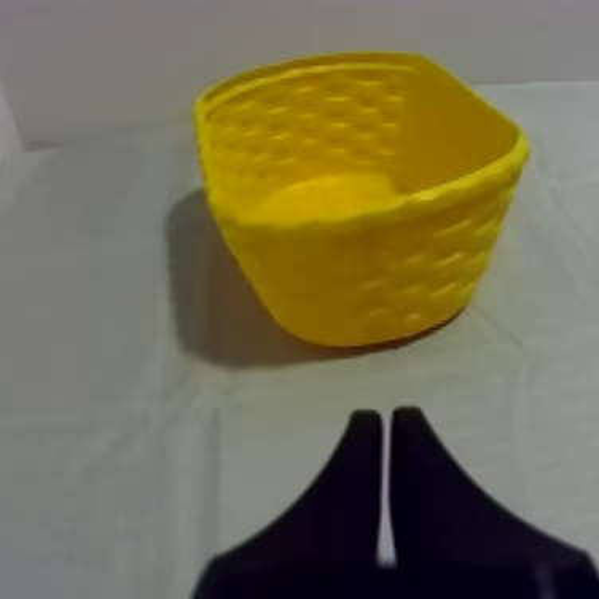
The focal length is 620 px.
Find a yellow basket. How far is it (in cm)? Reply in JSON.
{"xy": [364, 158], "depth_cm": 52.8}
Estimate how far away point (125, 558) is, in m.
0.288
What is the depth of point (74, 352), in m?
0.401
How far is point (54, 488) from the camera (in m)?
0.319
